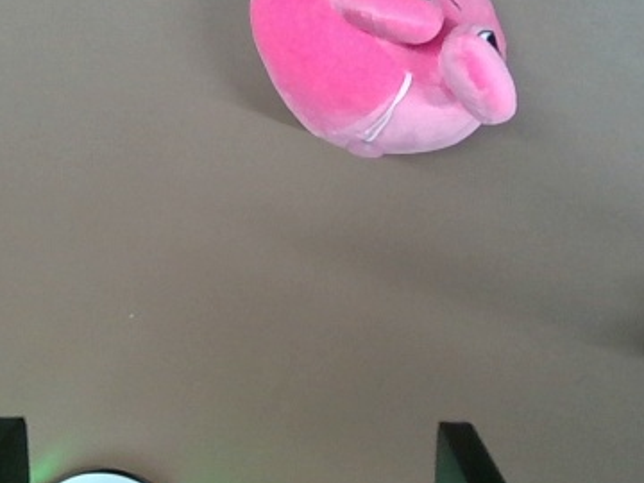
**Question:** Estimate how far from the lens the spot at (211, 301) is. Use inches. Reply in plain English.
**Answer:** Looks like 24.4in.

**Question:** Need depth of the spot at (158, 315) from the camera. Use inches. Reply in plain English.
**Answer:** The spot at (158, 315) sits about 24.6in away.

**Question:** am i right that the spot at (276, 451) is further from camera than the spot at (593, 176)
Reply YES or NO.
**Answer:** YES.

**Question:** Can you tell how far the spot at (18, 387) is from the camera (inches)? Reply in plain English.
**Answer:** That's 25.5in.

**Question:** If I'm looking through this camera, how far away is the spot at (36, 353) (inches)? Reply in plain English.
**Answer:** I'd estimate 24.9in.

